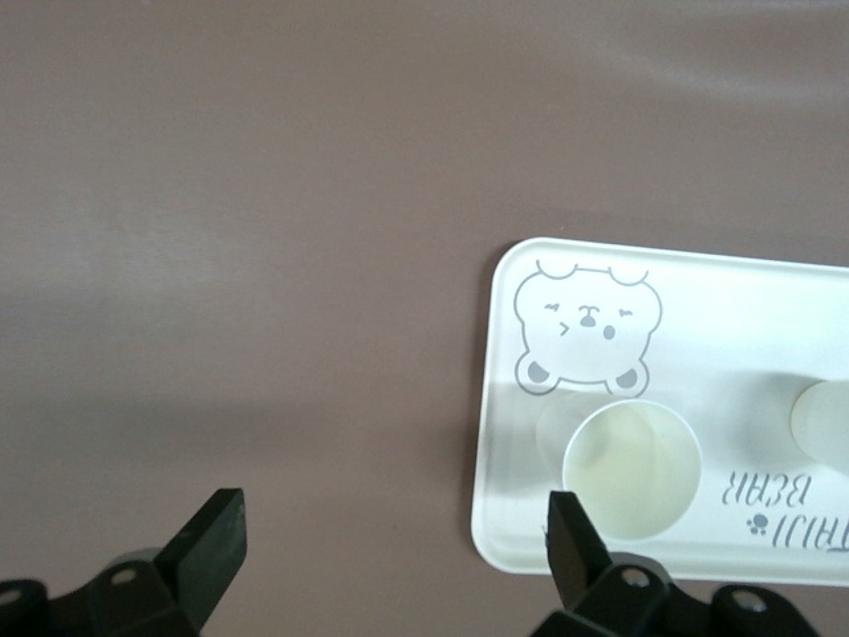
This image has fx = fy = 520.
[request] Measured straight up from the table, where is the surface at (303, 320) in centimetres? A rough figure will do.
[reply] Its height is 0 centimeters.
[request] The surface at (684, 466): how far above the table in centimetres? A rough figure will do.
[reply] Its height is 7 centimeters.
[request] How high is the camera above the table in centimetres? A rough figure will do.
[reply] The camera is at 34 centimeters.
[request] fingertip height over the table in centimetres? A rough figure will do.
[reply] The tips are 18 centimeters up.
